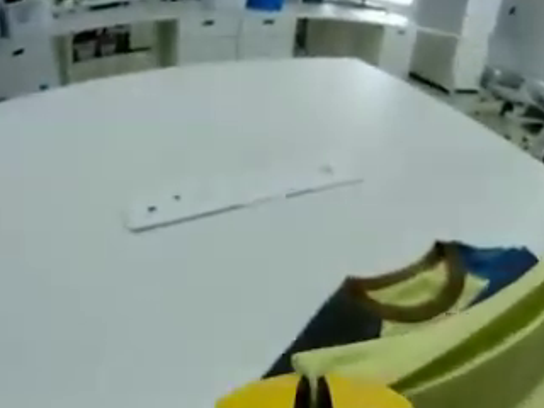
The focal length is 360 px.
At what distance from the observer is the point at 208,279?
308 millimetres

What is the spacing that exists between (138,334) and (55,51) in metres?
2.178

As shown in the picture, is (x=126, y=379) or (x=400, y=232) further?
(x=400, y=232)

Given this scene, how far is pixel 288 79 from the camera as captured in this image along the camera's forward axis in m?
0.800

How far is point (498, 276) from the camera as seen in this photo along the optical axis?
12.42 inches

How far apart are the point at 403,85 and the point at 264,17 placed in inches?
63.02

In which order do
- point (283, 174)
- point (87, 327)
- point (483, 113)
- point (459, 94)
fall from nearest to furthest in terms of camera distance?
point (87, 327)
point (283, 174)
point (483, 113)
point (459, 94)

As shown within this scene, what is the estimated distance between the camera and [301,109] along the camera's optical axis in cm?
64.3

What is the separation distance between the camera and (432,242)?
364mm

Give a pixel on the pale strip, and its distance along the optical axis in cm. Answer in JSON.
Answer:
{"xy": [242, 187], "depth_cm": 42.5}

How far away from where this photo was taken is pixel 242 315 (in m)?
0.279

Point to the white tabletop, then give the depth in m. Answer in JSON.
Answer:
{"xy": [58, 266], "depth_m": 0.304}

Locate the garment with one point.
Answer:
(498, 334)

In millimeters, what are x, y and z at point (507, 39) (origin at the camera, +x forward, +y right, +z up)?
(3565, 2951, 2193)

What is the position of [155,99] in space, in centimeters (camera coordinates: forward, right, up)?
(65.5, -22.8, 20.3)

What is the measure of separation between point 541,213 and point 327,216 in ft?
1.129

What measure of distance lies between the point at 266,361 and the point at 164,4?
10.411ft

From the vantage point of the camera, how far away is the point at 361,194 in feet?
1.412

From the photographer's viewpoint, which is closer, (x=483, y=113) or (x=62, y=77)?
(x=62, y=77)

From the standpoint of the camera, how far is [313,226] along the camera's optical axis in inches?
14.77
